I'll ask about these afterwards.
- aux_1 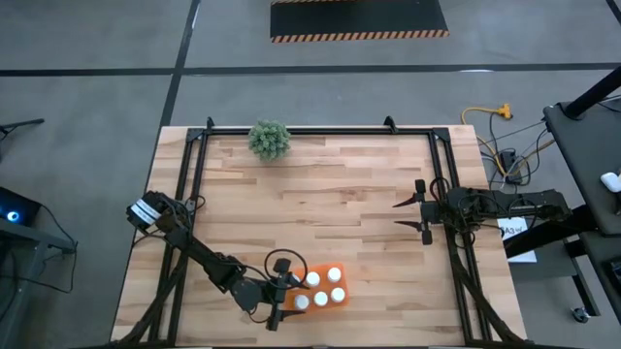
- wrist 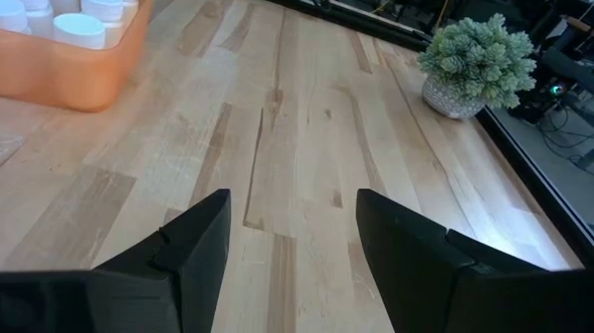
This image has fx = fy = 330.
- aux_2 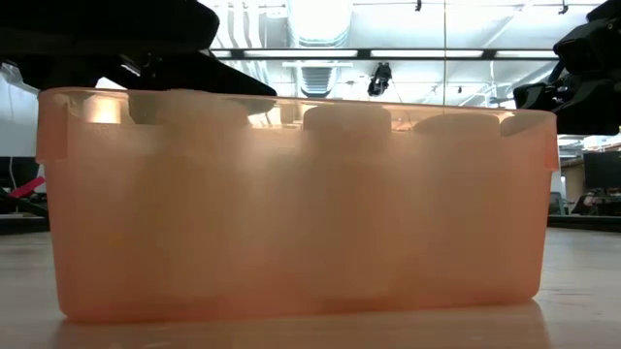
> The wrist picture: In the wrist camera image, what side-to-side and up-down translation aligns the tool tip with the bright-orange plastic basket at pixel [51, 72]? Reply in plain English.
Shift 7.4 inches to the left and 0.9 inches up.
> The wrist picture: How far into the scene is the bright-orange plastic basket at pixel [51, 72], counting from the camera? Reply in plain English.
The bright-orange plastic basket at pixel [51, 72] sits about 10.4 inches away.
